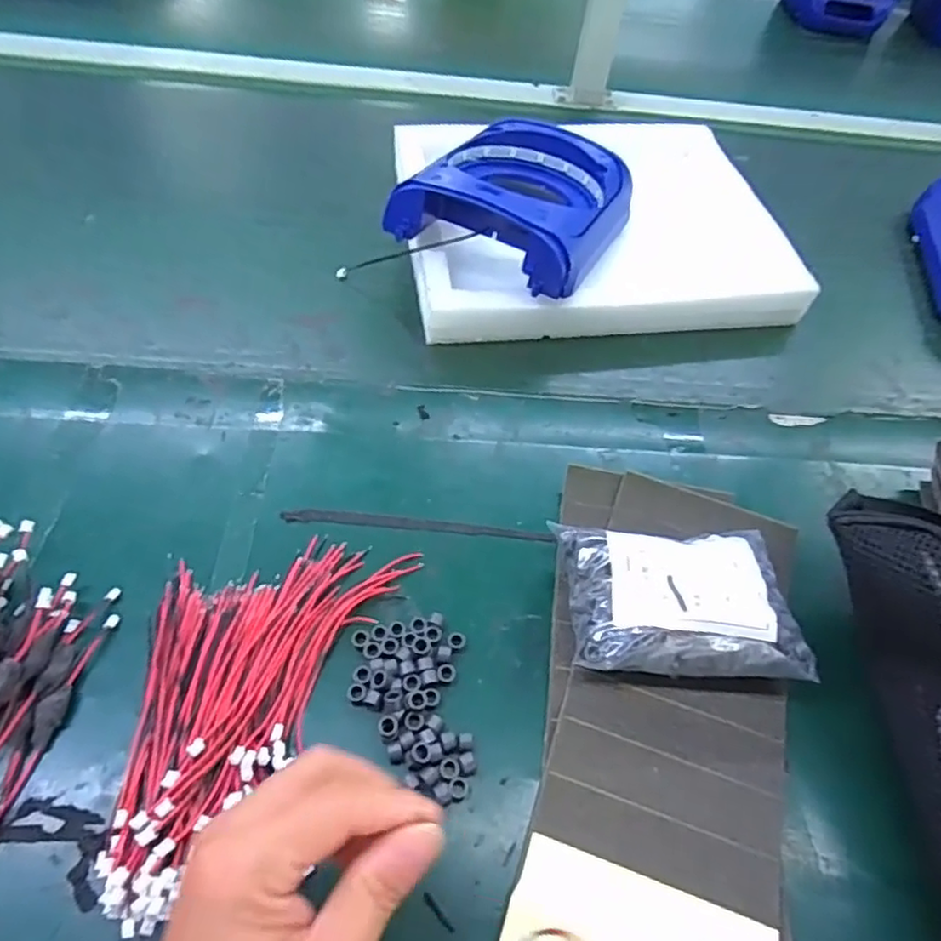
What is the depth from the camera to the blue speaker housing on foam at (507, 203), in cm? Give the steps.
Edge pixels: (398, 183), (595, 264)
Physical span parallel to the image plane ≈ 19.0 cm
Span in the image = √((595 − 398)² + (264 − 183)²) = 213 px
Focal length ≈ 640 px
Distance = focal length × physical span / span in the image = 640 × 19.0 / 213 = 57.1 cm
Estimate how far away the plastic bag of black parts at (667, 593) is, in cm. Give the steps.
Edge pixels: (549, 523), (819, 682)
Physical span parallel to the image plane ≈ 18.8 cm
Span in the image = √((819 − 549)² + (682 − 523)²) = 313 px
Distance = focal length × physical span / span in the image = 640 × 18.8 / 313 = 38.4 cm
